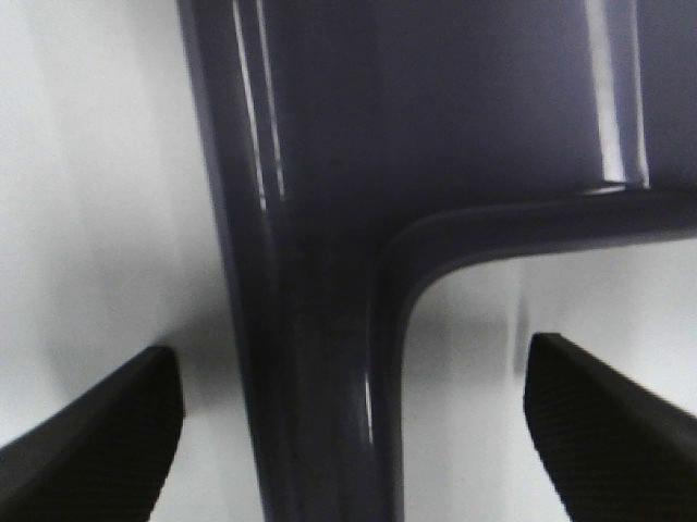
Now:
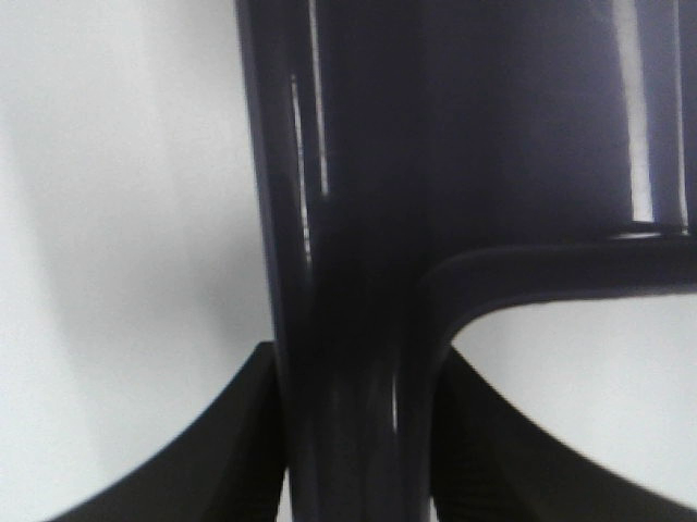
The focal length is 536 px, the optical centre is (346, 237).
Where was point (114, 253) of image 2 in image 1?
out of view
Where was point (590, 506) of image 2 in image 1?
on the gripper
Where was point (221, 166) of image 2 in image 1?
[124, 119]
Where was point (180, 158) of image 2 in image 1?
[66, 110]
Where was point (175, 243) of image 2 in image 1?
[77, 222]
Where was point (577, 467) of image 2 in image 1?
on the gripper
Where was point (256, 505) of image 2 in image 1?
on the gripper
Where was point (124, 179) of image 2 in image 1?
out of view
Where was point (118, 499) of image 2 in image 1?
on the gripper
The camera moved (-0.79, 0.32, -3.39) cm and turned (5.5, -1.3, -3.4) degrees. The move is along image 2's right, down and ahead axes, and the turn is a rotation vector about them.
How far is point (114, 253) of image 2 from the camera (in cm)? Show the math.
Match in image 1: out of view, so can't triangulate
Depth by eye ≈ 15.6 cm
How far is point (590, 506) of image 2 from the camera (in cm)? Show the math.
Match in image 1: it moves with the camera, so can't triangulate
Depth by eye ≈ 6.0 cm
